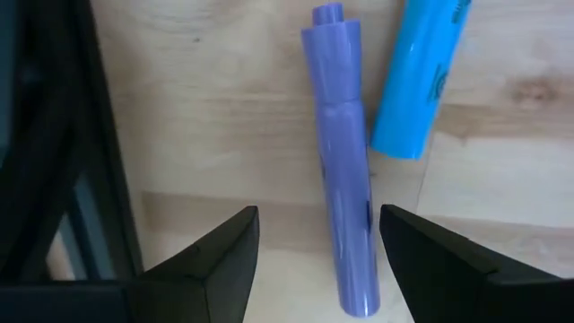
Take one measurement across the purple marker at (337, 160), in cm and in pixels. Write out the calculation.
Real size ≈ 1.5 cm
Endpoints: (321, 162), (367, 159)
Size in pixels = √((367 − 321)² + (162 − 159)²) = 46 px
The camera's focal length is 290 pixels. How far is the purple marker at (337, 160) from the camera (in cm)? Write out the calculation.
Distance = focal length × real size ÷ size in pixels = 290 × 1.5 ÷ 46 = 9.5 cm
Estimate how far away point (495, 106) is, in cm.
10.1
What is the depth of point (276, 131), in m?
0.107
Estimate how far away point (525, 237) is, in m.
0.124
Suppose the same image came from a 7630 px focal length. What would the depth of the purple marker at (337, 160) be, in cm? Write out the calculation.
Distance = focal length × real size ÷ size in pixels = 7630 × 1.5 ÷ 46 = 248.8 cm
